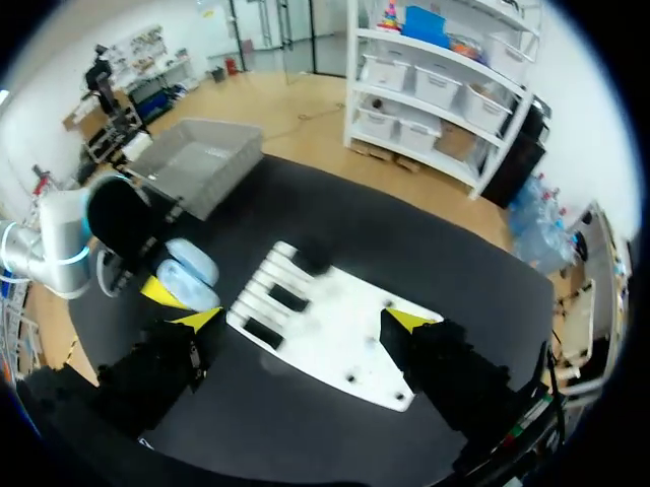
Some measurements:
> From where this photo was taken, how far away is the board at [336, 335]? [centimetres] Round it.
Maybe 27 cm.
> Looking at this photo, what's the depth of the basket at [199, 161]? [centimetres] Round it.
Its depth is about 49 cm.
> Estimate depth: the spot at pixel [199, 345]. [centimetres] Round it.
Somewhere near 7 cm.
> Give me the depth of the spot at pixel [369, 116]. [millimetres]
1324 mm from the camera.
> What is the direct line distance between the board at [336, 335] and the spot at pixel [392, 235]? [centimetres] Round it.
Somewhere around 19 cm.
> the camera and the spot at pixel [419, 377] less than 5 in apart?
yes
